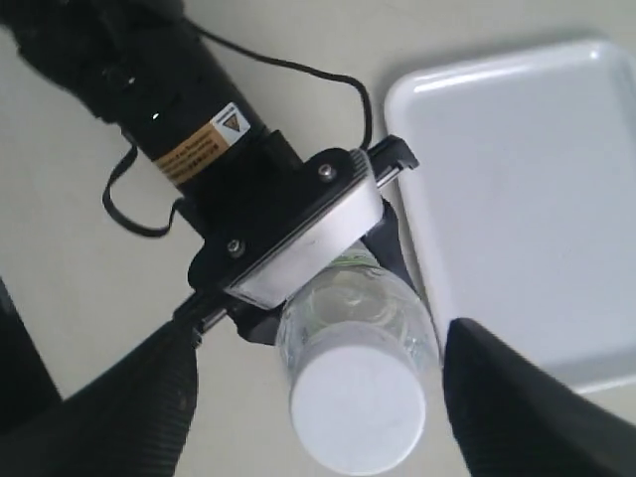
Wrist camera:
Looking at the spot at (184, 16) and the spot at (507, 89), the camera sits closer to the spot at (184, 16).
As far as I can tell, the spot at (435, 289) is 0.364 m from the camera.
In this image, the depth of the spot at (549, 364) is roughly 0.351 m.
The estimated depth of the spot at (308, 51) from the camera is 0.396 m.
The distance from the camera to the spot at (215, 48) is 0.402 m.
